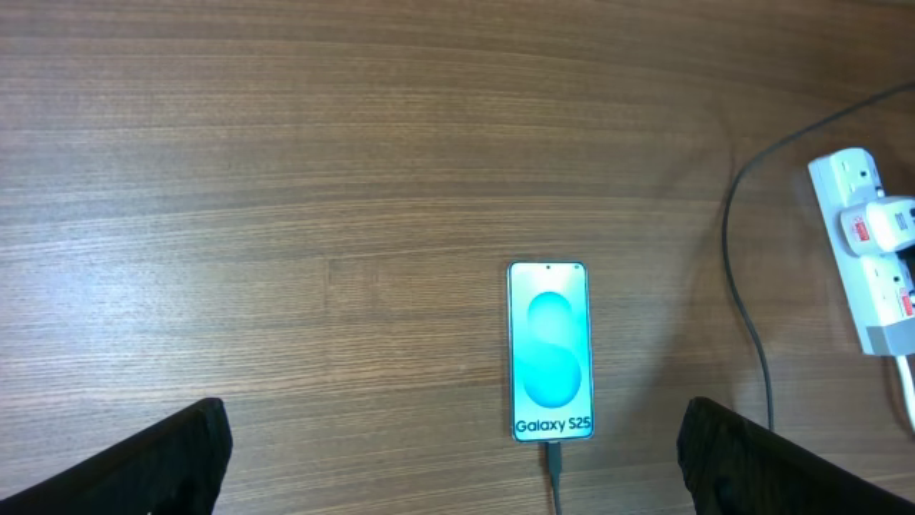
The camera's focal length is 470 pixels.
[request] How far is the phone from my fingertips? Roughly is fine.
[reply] 30 cm
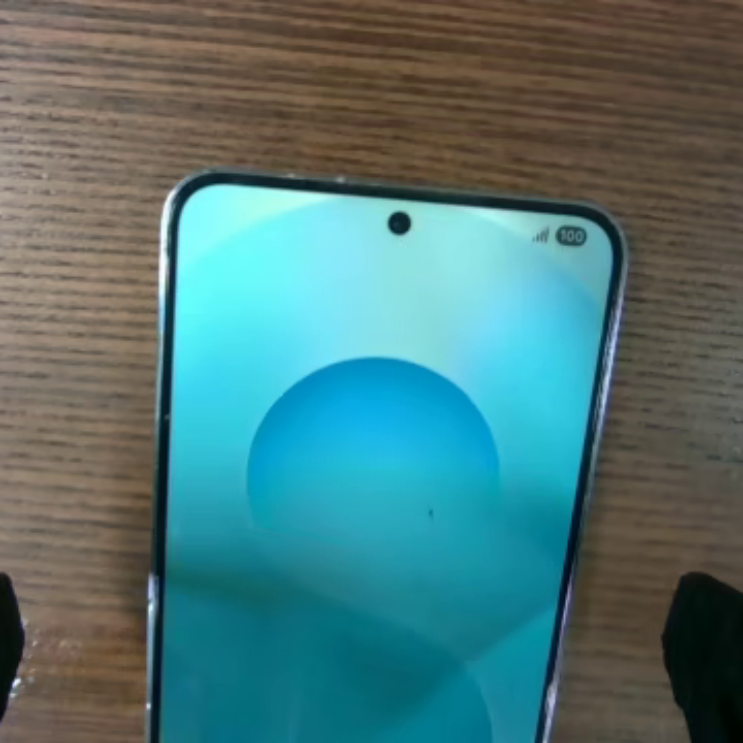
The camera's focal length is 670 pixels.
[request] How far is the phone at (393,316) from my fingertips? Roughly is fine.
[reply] 5 cm
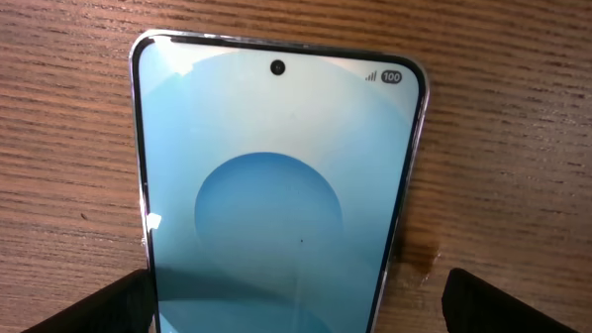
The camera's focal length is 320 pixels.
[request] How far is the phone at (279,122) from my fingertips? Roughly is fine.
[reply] 5 cm
